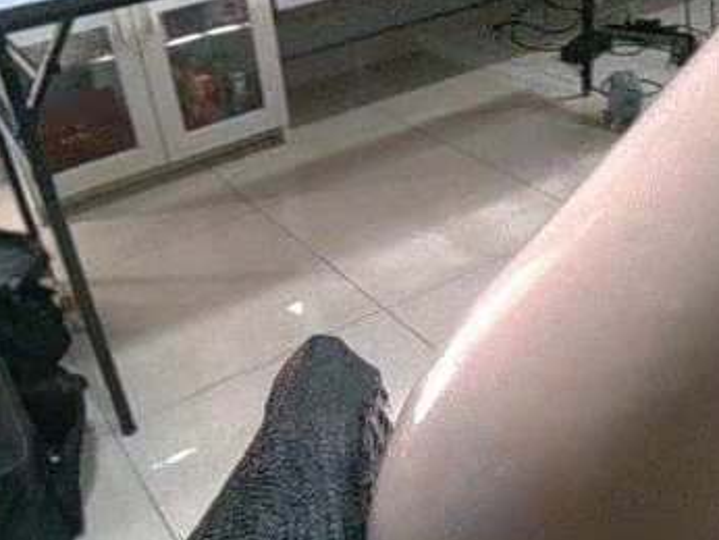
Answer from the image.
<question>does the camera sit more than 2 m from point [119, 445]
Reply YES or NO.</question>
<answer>NO.</answer>
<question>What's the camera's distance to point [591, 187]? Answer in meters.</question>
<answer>Around 0.07 m.</answer>
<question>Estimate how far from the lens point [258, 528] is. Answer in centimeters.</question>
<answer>Close to 6 cm.</answer>
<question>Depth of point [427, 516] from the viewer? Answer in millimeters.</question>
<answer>The depth is 60 mm.</answer>
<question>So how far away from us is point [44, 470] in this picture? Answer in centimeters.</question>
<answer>106 cm from the camera.</answer>
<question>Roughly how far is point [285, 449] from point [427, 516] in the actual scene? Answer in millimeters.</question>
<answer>Estimated: 15 mm.</answer>
